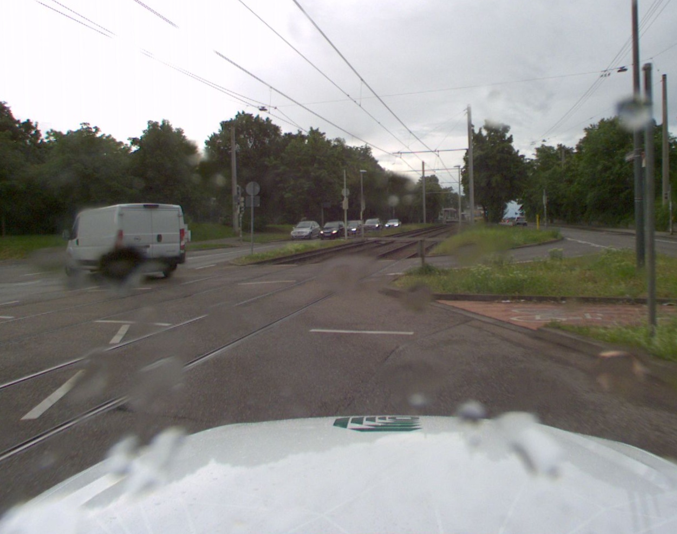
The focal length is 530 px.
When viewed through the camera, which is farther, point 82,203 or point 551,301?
point 82,203

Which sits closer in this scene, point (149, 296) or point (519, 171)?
point (149, 296)

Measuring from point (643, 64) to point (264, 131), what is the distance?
178 feet

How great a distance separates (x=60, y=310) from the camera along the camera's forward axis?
34.4 ft

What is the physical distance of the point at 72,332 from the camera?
825 cm

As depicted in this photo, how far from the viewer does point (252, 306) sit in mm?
10115

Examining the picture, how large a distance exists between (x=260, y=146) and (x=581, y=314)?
52142mm

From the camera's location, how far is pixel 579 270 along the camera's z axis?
12199 millimetres

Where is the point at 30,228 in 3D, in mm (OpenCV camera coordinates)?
(-23895, -3074, 42338)

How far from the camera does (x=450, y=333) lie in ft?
22.9

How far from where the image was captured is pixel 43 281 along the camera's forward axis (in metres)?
17.6

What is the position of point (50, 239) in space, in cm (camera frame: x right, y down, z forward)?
(-1948, -194, 3701)

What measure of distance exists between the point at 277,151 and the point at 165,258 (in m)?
44.8

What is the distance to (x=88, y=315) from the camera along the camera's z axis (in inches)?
390

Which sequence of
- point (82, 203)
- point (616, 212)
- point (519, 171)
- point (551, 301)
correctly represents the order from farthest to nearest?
point (616, 212) > point (519, 171) > point (82, 203) > point (551, 301)

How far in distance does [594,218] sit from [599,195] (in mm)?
14300

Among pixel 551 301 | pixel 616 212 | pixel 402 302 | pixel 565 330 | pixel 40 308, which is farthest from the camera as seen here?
pixel 616 212

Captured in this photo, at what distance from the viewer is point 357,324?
7896 millimetres

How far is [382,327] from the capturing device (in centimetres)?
753

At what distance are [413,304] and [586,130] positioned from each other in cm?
5886

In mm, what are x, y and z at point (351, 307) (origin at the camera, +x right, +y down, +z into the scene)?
(245, 686, 9344)

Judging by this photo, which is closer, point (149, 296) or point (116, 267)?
point (149, 296)

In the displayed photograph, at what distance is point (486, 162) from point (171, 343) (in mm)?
47916
